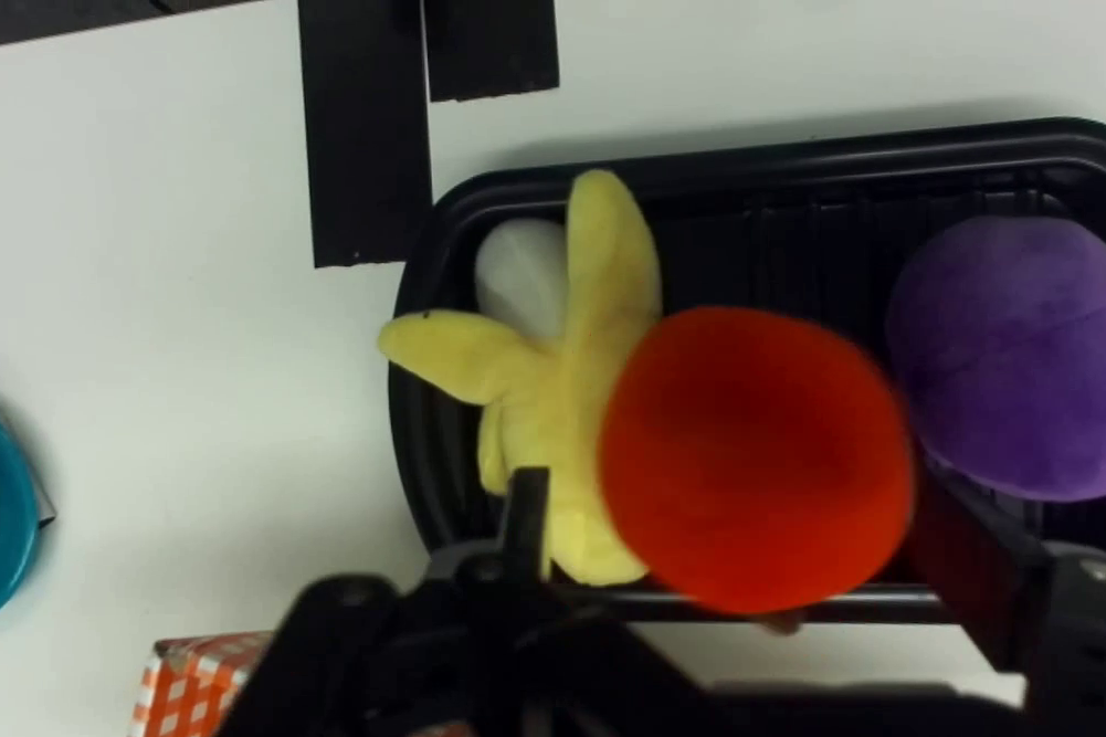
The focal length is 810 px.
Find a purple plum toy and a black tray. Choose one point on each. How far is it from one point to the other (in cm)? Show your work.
Purple plum toy: pixel (1038, 355), depth ≈ 18.7 cm
Black tray: pixel (783, 161), depth ≈ 25.6 cm
Offset in the image plane ≈ 7.7 cm
Depth offset = 25.6 − 18.7 = 6.9 cm
Distance = √(offset in the image plane² + depth offset²) = √(7.7² + 6.9²) = 10.3 cm
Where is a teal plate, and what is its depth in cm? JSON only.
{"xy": [0, 520], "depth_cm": 33.5}
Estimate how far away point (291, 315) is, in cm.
31.7
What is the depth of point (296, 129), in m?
0.313
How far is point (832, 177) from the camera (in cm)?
25.7
